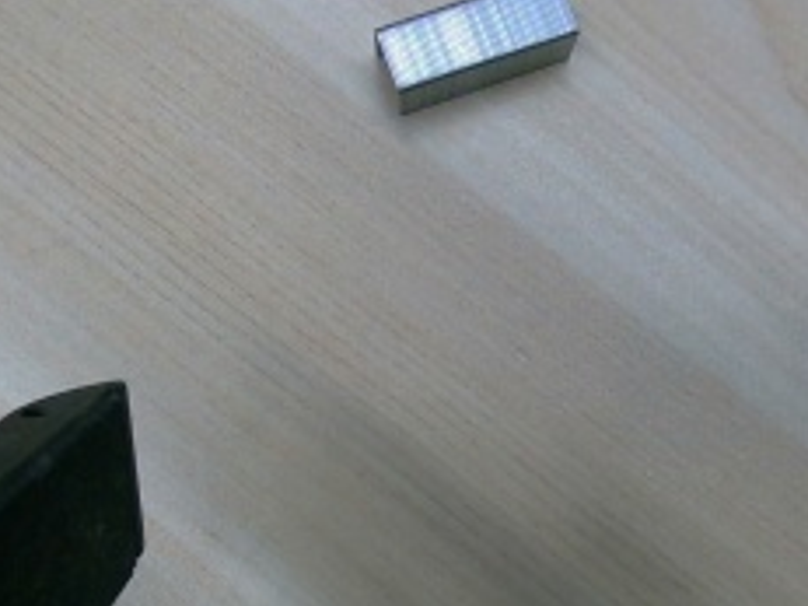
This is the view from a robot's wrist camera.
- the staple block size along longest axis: 3.5 centimetres
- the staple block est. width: 1.5 centimetres
